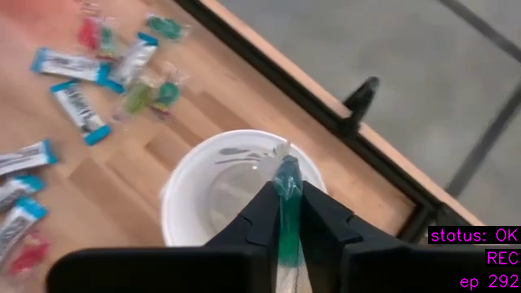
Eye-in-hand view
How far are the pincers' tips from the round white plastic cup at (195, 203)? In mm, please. 232
